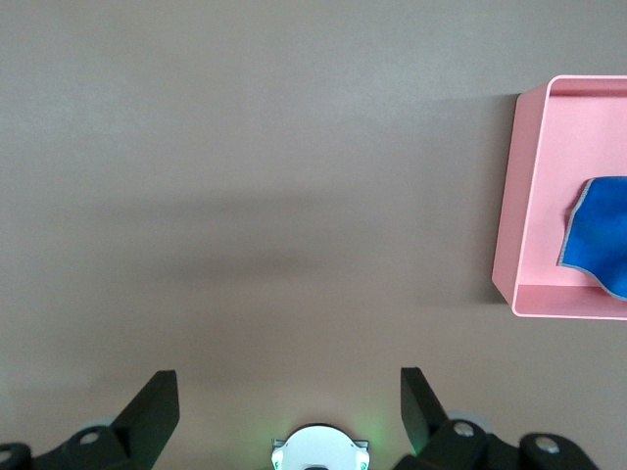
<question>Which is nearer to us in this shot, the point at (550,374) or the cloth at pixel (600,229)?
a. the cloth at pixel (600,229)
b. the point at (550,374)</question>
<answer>a. the cloth at pixel (600,229)</answer>
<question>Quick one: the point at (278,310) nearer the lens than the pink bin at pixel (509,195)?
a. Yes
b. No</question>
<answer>b. No</answer>
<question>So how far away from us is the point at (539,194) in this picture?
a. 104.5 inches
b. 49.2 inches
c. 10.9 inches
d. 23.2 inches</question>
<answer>d. 23.2 inches</answer>
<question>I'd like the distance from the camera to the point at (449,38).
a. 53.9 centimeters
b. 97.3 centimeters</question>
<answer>a. 53.9 centimeters</answer>
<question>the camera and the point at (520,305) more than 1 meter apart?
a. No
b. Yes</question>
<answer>a. No</answer>
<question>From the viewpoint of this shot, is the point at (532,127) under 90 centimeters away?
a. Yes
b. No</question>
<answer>a. Yes</answer>
